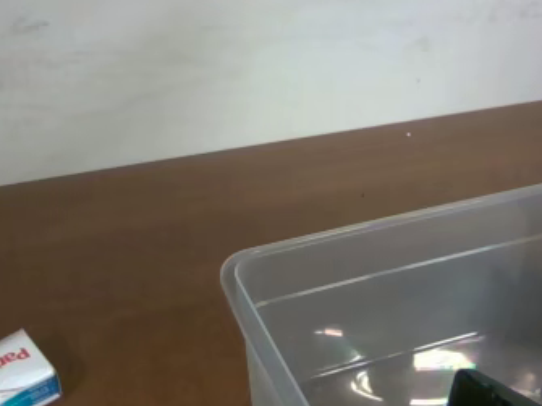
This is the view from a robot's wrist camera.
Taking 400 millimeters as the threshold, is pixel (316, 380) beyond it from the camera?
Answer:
no
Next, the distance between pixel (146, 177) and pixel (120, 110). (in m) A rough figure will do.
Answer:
0.08 meters
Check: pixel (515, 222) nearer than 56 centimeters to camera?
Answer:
yes
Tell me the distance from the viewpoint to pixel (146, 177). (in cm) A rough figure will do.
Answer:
58 centimeters
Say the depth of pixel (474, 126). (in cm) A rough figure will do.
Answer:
68 centimeters
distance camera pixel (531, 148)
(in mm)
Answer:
614 millimeters
